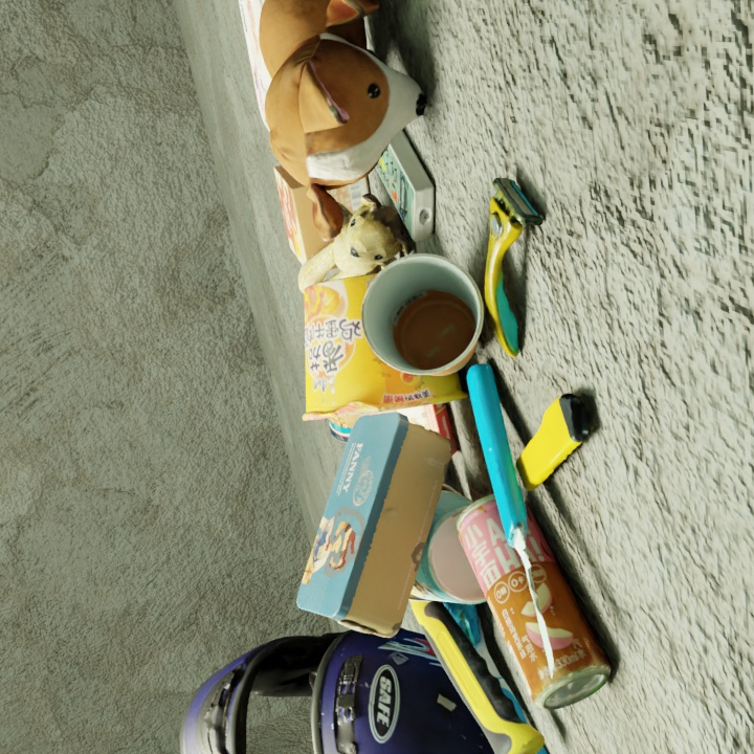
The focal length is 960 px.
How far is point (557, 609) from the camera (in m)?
0.650
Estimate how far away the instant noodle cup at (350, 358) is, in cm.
79.3
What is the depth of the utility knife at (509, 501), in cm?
66.0
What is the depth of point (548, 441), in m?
0.612
